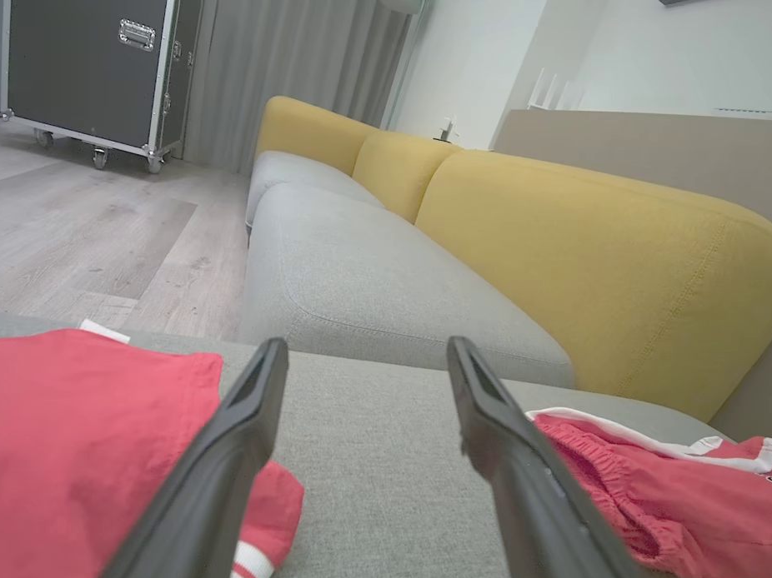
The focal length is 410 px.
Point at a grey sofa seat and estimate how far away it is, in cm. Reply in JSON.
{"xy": [358, 290], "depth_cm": 63.7}
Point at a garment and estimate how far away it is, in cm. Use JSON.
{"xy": [10, 440], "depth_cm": 13.8}
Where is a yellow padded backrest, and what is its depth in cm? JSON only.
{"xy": [651, 271], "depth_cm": 68.9}
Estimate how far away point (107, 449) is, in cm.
15.0
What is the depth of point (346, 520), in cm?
21.4
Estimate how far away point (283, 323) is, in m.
0.580
